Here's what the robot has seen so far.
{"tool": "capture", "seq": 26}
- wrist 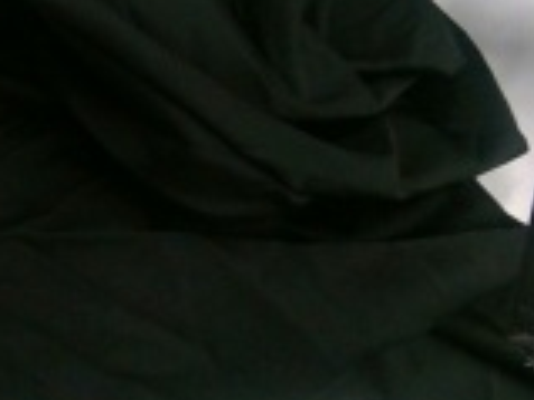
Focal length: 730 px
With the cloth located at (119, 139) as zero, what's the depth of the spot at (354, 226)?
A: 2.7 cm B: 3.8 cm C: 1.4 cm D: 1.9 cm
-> B
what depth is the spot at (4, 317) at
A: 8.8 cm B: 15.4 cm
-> B
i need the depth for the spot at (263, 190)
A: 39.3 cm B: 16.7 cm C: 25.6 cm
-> B
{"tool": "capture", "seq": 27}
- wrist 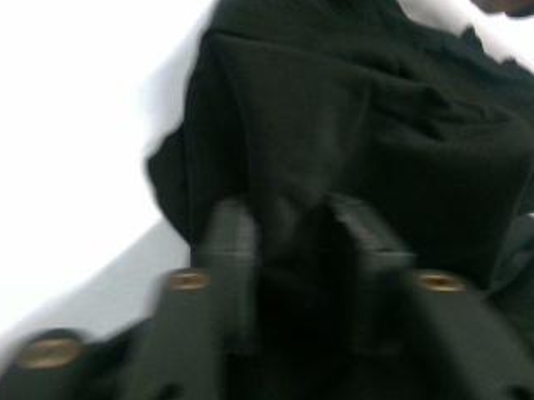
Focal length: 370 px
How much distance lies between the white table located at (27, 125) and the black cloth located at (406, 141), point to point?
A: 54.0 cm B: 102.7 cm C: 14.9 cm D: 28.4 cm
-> C
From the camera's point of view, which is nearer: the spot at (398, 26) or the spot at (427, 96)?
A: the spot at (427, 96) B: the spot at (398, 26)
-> A
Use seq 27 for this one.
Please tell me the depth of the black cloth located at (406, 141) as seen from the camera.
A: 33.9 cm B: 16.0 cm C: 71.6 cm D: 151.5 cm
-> B
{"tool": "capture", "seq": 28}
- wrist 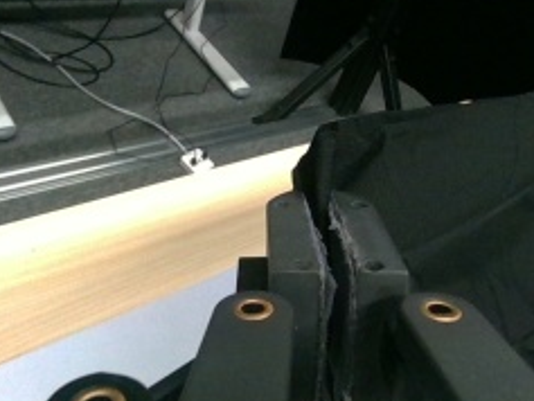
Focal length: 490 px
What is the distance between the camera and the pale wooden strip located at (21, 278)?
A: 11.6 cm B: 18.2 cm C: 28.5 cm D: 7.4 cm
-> C
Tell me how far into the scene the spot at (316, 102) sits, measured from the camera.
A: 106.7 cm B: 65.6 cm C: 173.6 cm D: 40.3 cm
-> C
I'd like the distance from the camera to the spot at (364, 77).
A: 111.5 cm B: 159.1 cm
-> B
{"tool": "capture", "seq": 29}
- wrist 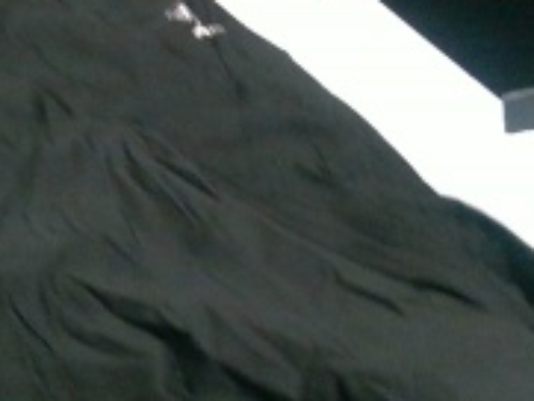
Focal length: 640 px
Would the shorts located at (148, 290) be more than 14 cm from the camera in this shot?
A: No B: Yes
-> B
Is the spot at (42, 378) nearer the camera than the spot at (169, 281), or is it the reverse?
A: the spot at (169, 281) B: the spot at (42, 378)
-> B
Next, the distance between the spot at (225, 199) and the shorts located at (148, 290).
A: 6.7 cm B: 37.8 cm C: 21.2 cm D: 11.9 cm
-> A
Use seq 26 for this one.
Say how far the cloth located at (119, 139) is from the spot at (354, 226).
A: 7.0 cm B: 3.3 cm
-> A
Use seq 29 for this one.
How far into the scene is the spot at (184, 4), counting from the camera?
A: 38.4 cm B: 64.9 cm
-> A
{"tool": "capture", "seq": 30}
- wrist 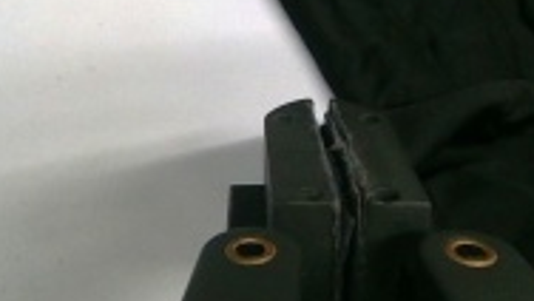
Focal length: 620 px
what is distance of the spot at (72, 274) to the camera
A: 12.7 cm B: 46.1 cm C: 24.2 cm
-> A
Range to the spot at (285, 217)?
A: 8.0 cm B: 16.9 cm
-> A
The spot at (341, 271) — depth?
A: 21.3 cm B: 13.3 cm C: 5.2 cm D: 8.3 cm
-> D
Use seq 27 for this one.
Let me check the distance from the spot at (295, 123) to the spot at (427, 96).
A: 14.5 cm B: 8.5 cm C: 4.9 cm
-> B
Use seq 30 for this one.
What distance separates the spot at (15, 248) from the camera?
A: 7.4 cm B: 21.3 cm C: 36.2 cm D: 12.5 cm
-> D
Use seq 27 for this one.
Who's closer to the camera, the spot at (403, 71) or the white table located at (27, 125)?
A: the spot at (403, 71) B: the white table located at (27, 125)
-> B
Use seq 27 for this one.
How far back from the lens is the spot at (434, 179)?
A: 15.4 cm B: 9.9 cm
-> A
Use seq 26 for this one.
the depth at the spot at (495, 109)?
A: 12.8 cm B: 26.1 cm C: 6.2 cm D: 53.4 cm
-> B
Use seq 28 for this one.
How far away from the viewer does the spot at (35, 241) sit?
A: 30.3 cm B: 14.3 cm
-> A
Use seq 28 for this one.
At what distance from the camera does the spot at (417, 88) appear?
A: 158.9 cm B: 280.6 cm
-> A
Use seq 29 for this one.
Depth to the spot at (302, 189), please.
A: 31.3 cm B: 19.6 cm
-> A
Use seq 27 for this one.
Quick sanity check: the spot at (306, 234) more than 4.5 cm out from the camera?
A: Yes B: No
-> A
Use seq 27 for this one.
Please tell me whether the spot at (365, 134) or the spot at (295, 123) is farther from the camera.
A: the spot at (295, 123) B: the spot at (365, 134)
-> B
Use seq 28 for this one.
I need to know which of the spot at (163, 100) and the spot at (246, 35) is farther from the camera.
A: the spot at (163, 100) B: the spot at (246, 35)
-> B
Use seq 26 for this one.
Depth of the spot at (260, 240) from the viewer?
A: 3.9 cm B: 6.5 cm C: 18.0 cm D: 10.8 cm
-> C
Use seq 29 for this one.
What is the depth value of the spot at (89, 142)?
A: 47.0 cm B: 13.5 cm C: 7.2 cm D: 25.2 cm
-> D
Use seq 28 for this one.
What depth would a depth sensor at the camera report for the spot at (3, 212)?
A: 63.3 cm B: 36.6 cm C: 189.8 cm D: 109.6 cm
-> D
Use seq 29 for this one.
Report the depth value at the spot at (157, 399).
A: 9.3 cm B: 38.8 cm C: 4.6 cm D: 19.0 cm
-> D
